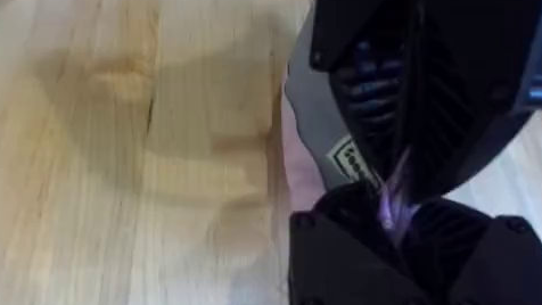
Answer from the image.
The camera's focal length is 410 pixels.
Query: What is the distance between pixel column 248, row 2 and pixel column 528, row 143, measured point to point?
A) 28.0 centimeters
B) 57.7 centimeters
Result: A
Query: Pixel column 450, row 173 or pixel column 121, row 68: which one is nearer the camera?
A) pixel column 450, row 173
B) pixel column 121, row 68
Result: A
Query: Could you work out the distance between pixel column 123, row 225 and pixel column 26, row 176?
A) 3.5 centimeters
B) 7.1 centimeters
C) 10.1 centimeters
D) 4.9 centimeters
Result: B
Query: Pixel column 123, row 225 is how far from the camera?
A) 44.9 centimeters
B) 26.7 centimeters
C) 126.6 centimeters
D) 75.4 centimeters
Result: B
